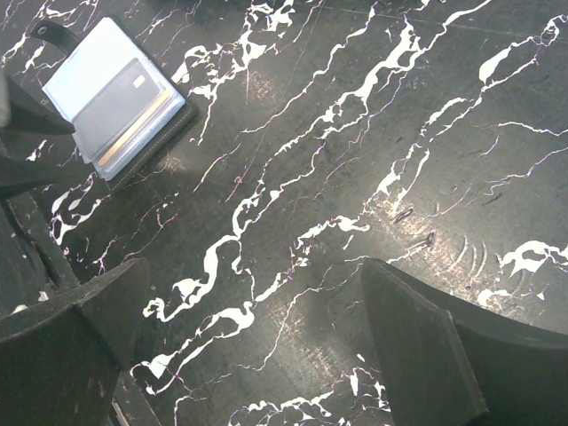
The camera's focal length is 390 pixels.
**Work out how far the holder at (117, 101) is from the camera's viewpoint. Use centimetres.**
32.4 cm.

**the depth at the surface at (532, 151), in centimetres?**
24.3 cm.

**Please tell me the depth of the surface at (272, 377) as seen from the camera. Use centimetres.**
25.8 cm.

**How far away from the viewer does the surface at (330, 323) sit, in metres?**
0.255 m.

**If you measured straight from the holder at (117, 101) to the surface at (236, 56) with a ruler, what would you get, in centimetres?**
11.0 cm.

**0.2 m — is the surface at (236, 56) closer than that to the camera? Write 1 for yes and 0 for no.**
0

